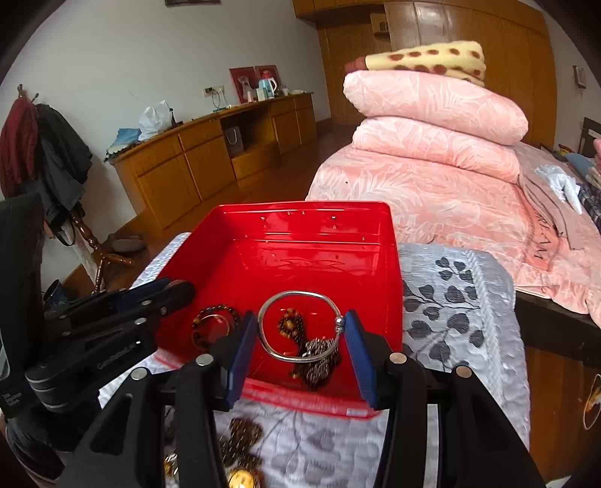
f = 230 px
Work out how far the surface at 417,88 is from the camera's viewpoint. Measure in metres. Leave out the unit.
0.503
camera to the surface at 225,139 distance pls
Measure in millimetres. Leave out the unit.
1606
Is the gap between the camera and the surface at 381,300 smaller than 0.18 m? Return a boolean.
False
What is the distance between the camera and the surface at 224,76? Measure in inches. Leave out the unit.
68.3
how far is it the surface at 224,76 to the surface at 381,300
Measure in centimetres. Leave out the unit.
255.1
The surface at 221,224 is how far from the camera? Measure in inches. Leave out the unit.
13.2
